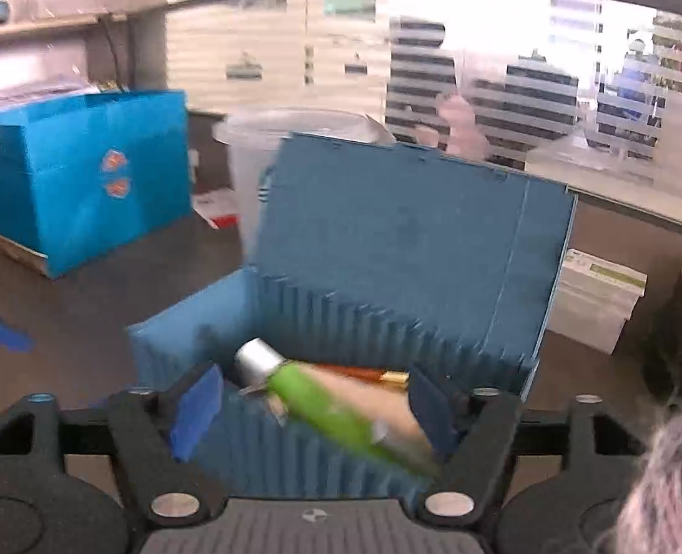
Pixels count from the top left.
Q: Which has the larger depth value, the spot at pixel <671, 265> or the spot at pixel <119, 148>? Answer in a sentence.
A: The spot at pixel <119, 148> is the more distant one.
Q: Checking: how far is the spot at pixel <674, 393> from my camera right now? Answer in a sentence.
A: That's 329 millimetres.
Q: Quick one: the spot at pixel <629, 252> nearer the lens than the spot at pixel <79, 135>?
A: Yes
